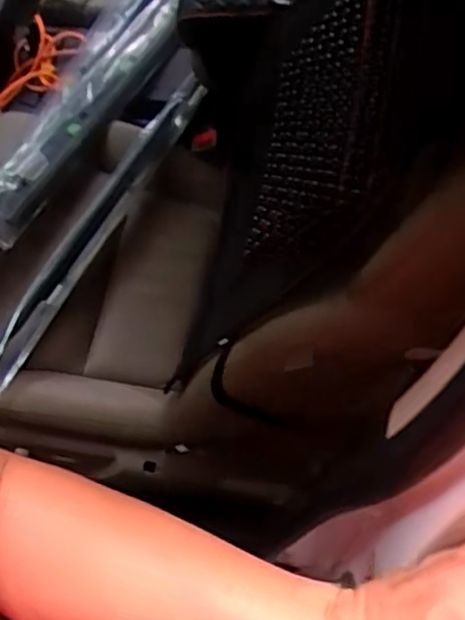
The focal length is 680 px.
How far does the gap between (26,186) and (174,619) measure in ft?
2.27

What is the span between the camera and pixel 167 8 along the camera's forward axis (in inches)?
41.67

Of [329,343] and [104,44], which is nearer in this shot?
[329,343]

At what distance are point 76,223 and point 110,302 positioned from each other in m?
0.12

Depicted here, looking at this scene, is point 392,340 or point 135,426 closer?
point 392,340

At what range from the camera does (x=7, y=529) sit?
37.8cm

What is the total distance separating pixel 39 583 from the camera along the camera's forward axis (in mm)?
372

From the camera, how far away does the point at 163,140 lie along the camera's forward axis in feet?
3.34

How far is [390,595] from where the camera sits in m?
0.34

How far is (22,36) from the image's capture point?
110.4 cm

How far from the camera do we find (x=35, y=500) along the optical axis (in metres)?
0.39

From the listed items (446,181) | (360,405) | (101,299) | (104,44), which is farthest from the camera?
(104,44)

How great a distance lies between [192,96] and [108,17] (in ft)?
0.63

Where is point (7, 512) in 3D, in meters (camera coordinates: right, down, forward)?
(-0.129, 0.116, 0.382)

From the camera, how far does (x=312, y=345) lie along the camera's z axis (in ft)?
1.69

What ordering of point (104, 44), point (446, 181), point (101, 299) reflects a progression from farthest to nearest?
point (104, 44)
point (101, 299)
point (446, 181)

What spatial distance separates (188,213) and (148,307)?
0.17m

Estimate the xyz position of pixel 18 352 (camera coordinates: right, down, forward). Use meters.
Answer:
(-0.270, 0.054, 0.846)

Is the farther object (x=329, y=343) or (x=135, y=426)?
(x=135, y=426)

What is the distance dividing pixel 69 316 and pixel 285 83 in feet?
1.34

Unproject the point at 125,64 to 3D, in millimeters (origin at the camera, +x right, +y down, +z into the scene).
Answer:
(-162, -370, 1033)

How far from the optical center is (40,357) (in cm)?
88.8

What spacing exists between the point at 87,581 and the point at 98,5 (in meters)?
0.98
